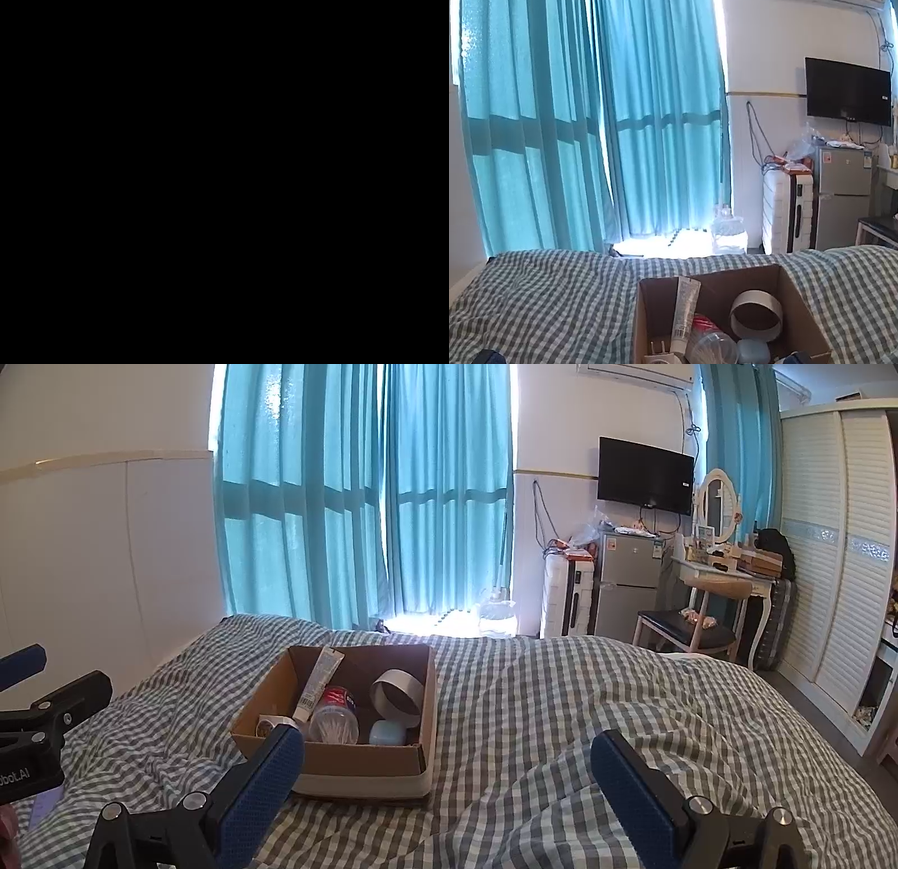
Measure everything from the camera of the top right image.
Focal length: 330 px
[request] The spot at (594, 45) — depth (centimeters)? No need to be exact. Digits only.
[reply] 229
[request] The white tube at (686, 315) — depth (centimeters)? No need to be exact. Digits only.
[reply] 41
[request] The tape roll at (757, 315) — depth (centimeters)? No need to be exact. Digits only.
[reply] 48
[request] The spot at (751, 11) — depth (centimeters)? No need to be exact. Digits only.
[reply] 221
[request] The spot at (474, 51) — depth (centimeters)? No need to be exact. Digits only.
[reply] 97
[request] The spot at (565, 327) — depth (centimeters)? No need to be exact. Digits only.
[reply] 49
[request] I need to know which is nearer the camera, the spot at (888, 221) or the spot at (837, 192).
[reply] spot at (888, 221)
